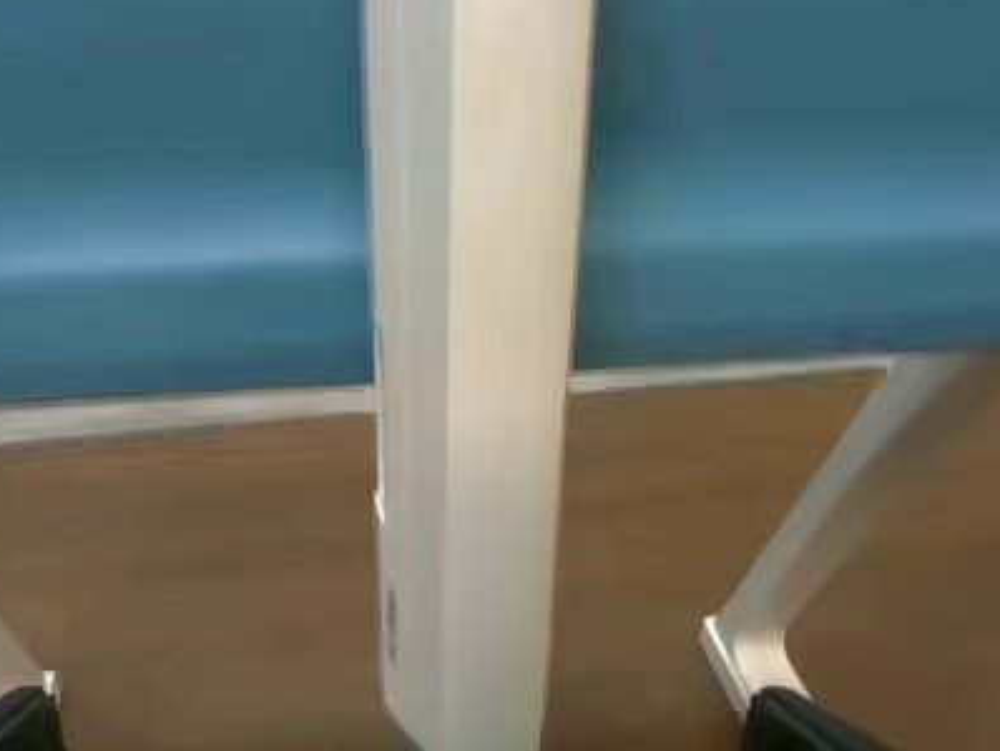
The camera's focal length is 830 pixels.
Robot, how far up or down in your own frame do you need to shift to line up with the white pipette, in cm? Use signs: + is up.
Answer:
+3.3
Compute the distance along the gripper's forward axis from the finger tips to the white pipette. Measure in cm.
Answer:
1.6
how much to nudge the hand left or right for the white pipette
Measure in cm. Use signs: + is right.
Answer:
+0.8
